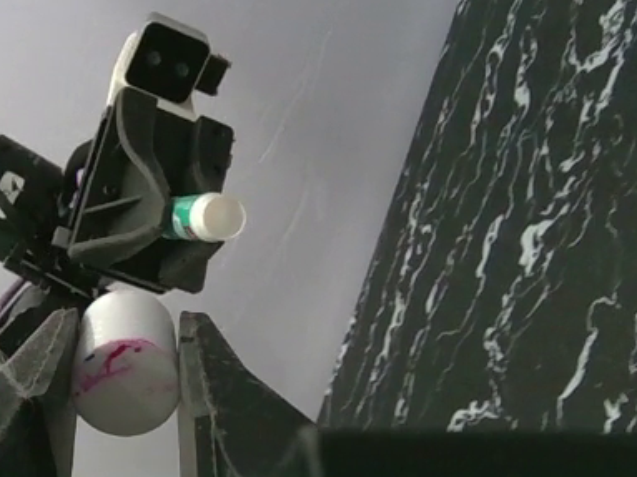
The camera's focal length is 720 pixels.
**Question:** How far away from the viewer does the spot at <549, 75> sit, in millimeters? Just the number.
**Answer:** 615

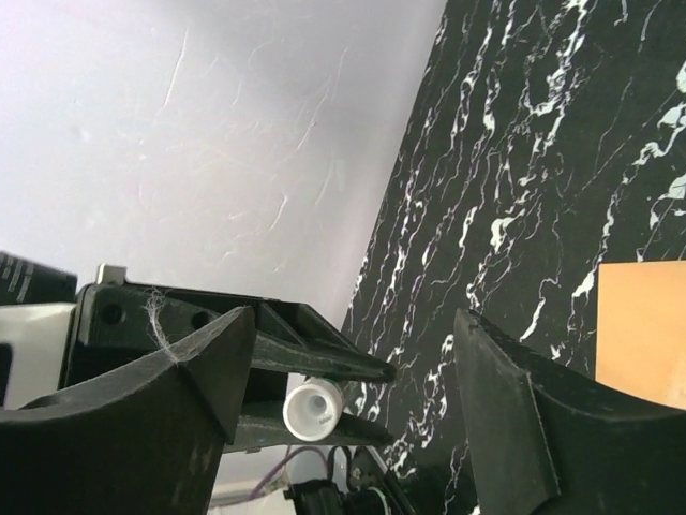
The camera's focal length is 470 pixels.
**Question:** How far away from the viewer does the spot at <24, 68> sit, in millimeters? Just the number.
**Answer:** 551

